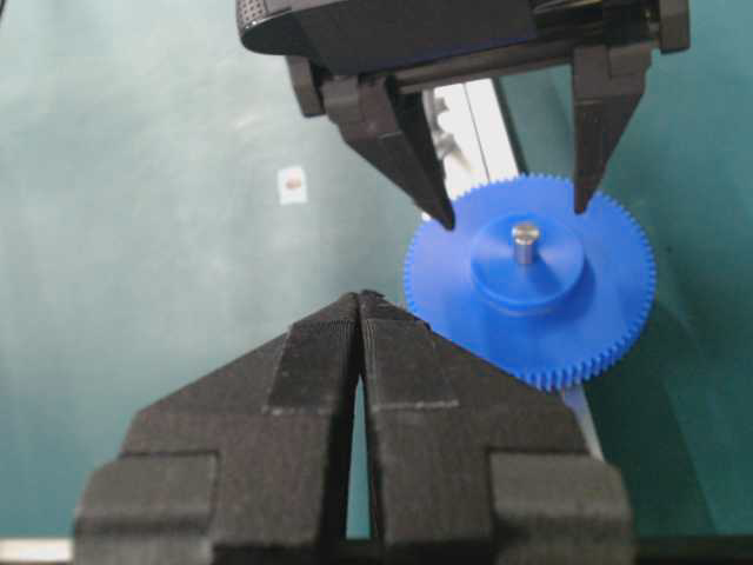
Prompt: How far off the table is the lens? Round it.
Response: 37 cm

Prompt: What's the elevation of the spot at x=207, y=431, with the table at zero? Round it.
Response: 31 cm

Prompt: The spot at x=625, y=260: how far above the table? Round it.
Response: 5 cm

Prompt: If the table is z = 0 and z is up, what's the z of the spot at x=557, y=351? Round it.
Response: 5 cm

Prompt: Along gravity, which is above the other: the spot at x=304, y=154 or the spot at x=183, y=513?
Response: the spot at x=183, y=513

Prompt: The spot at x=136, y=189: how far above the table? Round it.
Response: 0 cm

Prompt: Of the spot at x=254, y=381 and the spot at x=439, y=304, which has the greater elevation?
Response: the spot at x=254, y=381

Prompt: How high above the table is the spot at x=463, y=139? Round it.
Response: 3 cm

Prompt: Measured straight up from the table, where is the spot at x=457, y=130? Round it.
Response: 3 cm

